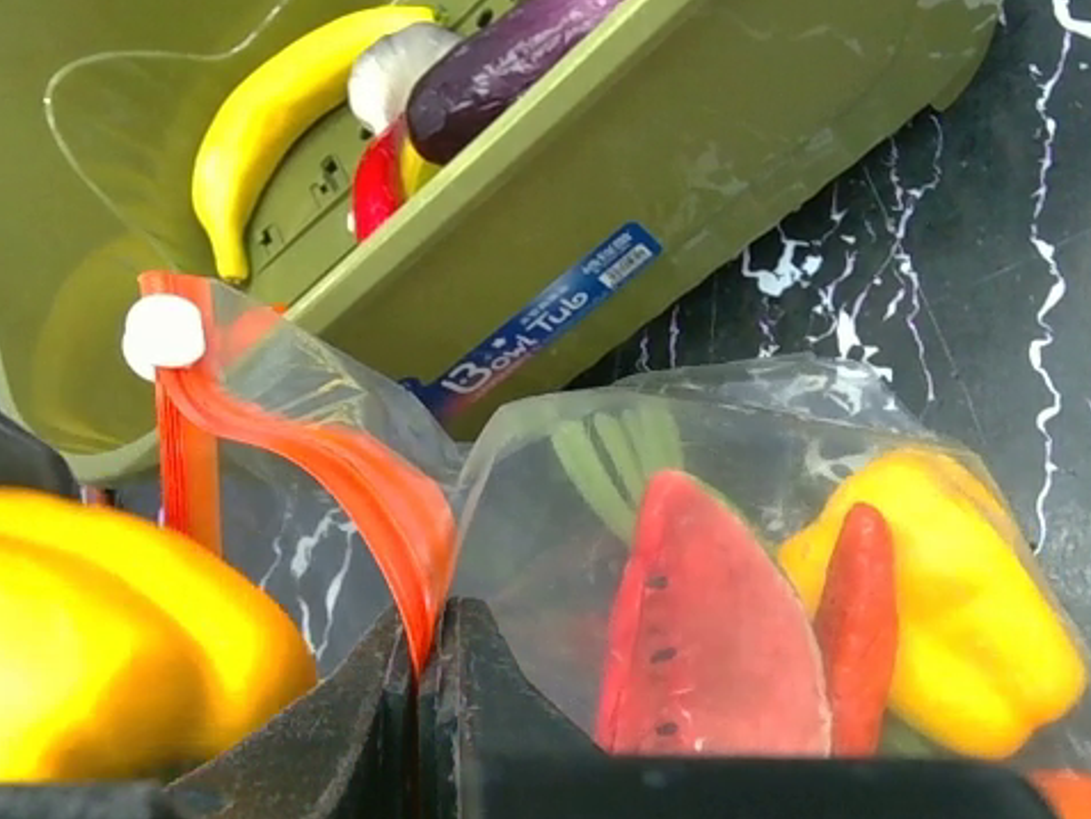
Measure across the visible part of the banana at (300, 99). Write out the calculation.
Real span: about 13.1 cm
Edges: (206, 231), (364, 10)
Span in pixels = sqrt((364 - 206)^2 + (231 - 10)^2) = 272 px
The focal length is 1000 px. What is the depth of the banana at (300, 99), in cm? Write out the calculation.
Distance from the camera = focal length * real span / span in pixels = 1000 * 13.1 / 272 = 48.2 cm
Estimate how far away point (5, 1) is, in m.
0.421
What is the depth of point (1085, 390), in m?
0.314
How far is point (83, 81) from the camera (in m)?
0.455
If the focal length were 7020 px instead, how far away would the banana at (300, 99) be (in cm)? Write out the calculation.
Distance from the camera = focal length * real span / span in pixels = 7020 * 13.1 / 272 = 338.1 cm
